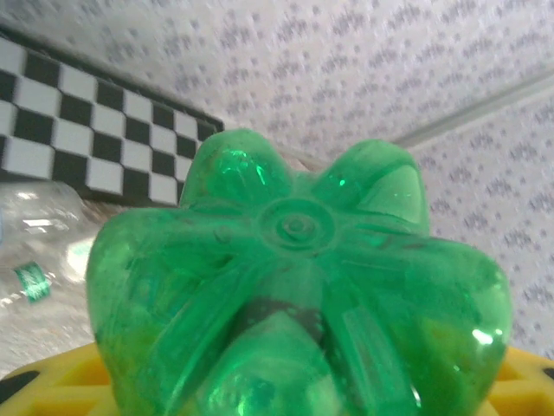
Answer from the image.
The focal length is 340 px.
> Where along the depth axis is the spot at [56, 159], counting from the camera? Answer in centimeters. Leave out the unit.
38.5
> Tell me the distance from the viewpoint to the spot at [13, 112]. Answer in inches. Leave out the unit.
14.5
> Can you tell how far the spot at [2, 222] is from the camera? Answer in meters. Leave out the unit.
0.316
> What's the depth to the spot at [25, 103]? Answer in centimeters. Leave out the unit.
37.9
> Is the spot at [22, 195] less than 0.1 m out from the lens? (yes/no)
no
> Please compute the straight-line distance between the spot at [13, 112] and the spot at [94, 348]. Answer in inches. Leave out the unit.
16.2
